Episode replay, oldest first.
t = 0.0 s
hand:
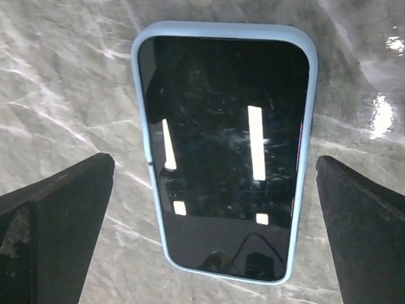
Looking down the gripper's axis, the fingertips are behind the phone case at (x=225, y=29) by three centimetres.
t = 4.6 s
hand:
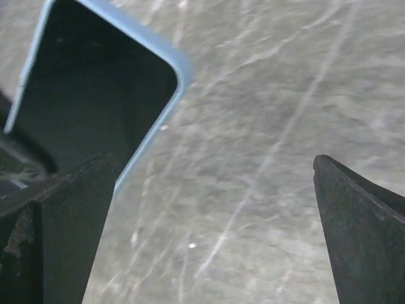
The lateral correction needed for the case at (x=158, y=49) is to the left.
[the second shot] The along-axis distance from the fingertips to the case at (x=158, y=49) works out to four centimetres.
